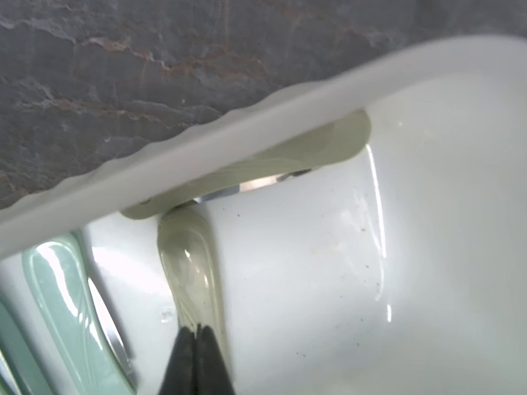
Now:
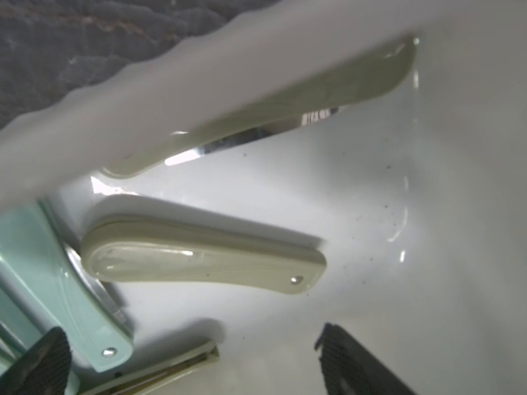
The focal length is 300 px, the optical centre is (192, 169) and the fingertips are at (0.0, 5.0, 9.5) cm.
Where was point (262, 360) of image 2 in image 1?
out of view
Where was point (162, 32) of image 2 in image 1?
[174, 121]
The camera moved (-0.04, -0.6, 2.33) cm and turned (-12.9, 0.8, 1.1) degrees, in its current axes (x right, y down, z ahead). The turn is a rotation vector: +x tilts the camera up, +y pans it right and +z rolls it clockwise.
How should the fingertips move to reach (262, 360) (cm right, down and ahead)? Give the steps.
Same point in image 1: out of view, so can't triangulate
Estimated depth ≈ 14.8 cm
Right of the camera ≈ 3.5 cm
Down from the camera ≈ 8.9 cm
From the fingertips = (right, down, depth) - fingertips = (3.5, 8.9, 14.8) - (0.0, 5.0, 9.5) = (3.5, 3.9, 5.3) cm
If I closed now, would that point be between the fingertips? no
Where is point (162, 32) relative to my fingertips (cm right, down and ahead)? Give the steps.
Same point in image 1: (174, 121)
Lens distortion: small, but non-square pixels can throw off triangulation
Estimated depth ≈ 8.4 cm
Right of the camera ≈ -0.8 cm
Down from the camera ≈ -3.6 cm
From the fingertips = (right, down, depth) - fingertips = (-0.8, -3.6, 8.4) - (0.0, 5.0, 9.5) = (-0.8, -8.6, -1.1) cm
If I closed now, would that point be between the fingertips? no
